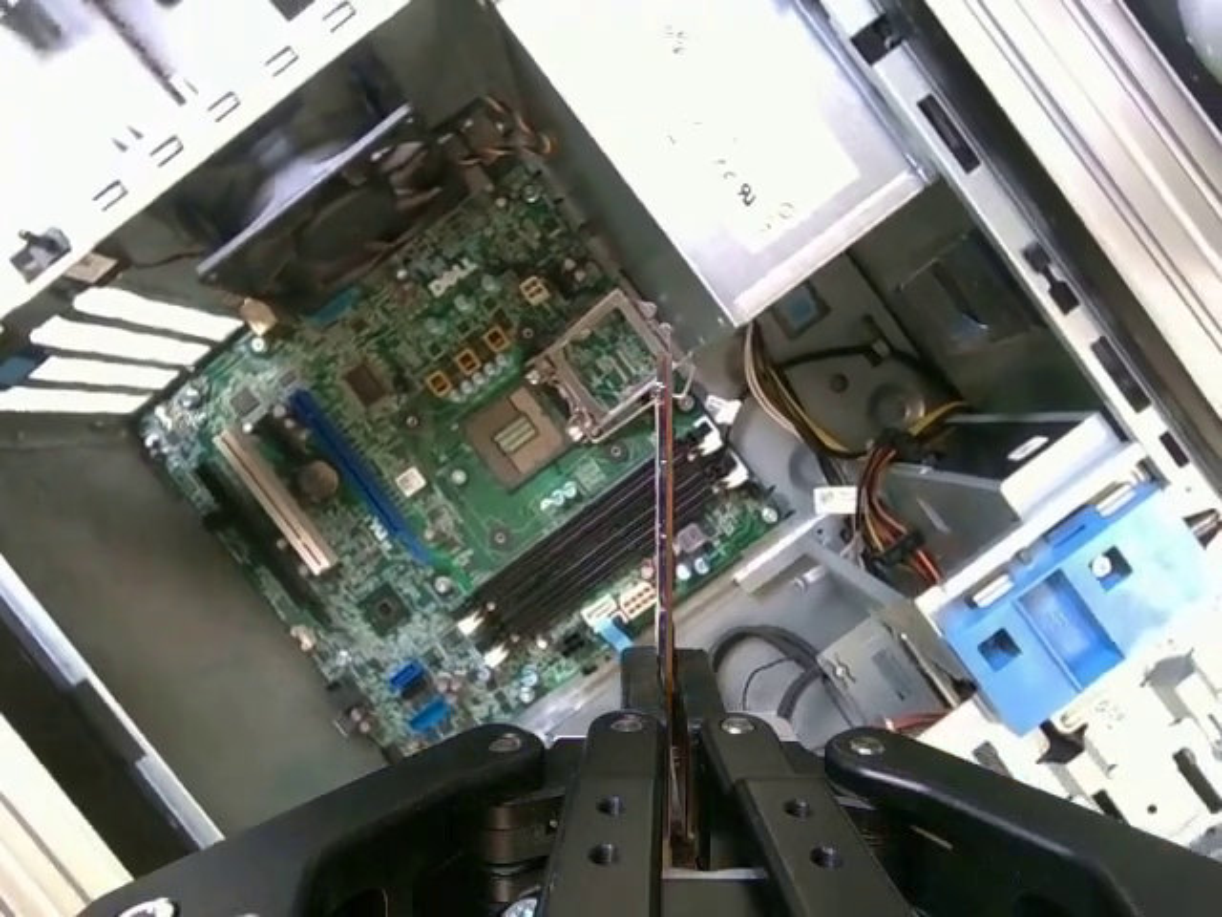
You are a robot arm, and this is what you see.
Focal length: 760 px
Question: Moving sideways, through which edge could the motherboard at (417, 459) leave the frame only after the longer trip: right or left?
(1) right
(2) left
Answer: (1) right

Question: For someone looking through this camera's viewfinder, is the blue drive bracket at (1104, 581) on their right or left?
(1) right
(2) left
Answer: (1) right

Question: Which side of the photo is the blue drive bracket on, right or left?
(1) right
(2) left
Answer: (1) right

